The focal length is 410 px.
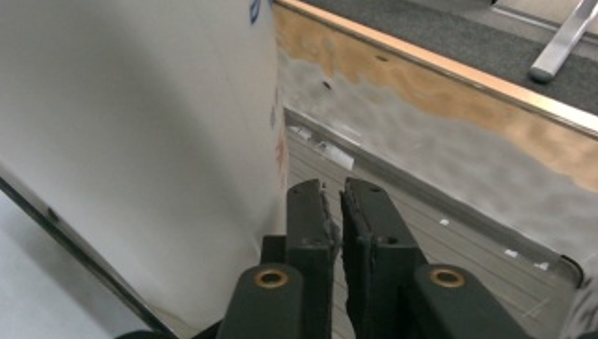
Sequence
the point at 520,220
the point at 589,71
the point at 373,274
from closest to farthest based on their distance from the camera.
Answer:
the point at 373,274
the point at 520,220
the point at 589,71

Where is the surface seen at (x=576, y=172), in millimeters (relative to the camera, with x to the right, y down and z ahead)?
(119, 1, 173)

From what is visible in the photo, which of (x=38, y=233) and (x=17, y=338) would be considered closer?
(x=17, y=338)

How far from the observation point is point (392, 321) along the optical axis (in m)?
0.076

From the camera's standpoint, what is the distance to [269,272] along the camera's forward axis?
0.070 metres

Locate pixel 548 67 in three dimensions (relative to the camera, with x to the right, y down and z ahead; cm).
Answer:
(73.2, -29.7, 119.8)

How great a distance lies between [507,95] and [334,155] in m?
0.102

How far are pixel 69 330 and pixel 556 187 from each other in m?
0.238

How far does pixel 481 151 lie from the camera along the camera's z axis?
0.195 meters

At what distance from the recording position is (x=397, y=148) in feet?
0.764

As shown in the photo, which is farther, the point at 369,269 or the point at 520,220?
the point at 520,220

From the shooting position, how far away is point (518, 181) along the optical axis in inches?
7.59

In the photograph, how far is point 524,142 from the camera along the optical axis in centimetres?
17.9

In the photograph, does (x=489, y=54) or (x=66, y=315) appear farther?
(x=489, y=54)

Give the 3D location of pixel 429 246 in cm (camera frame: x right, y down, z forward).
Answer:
(6.8, 4.0, 20.8)

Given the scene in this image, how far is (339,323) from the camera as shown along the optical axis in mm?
187

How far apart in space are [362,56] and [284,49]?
0.182ft

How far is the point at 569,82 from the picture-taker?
1.202 m

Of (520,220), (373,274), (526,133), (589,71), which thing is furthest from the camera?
(589,71)

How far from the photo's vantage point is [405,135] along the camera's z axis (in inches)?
8.71

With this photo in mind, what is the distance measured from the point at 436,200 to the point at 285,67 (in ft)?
0.388

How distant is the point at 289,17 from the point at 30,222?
0.187 meters

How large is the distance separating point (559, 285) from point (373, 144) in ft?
0.395
